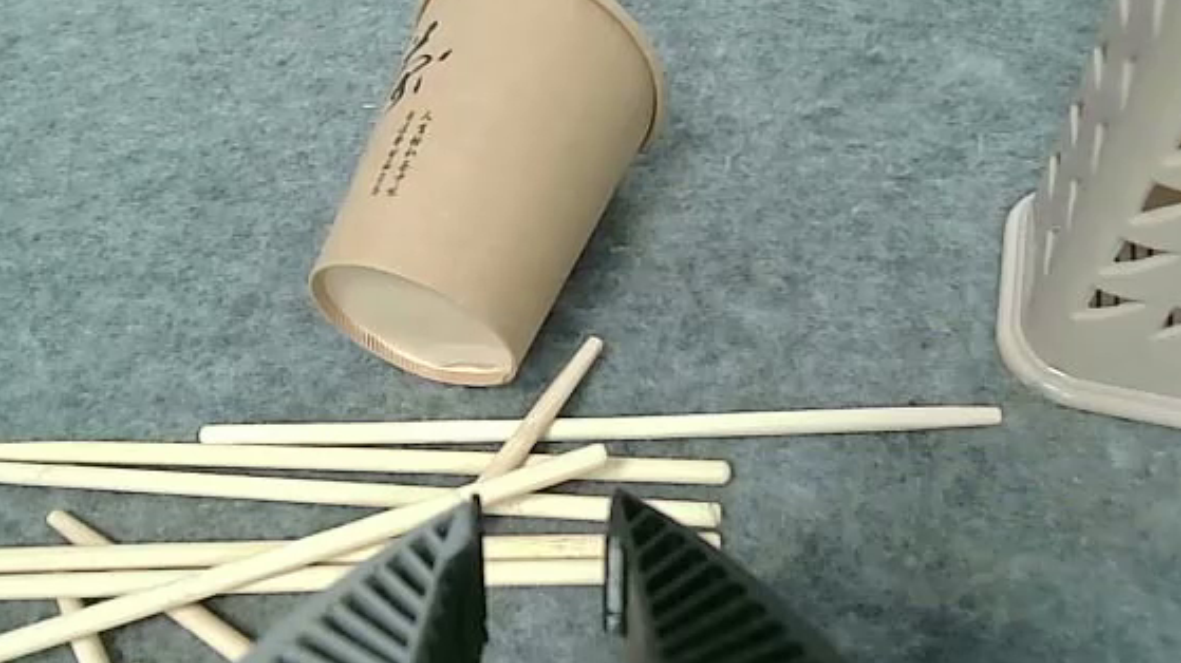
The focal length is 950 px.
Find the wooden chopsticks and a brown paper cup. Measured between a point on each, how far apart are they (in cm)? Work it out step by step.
Wooden chopsticks: pixel (548, 427), depth ~ 22.0 cm
Brown paper cup: pixel (486, 169), depth ~ 20.6 cm
Gap across the image ~ 5.8 cm
Depth gap = 22.0 - 20.6 = 1.4 cm
Distance = sqrt(gap across the image**2 + depth gap**2) = sqrt(5.8**2 + 1.4**2) = 6.0 cm
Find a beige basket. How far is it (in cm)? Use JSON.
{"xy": [1156, 254], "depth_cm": 17.5}
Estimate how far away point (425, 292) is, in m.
0.210
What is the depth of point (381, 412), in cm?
23.4
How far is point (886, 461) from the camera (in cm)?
21.1
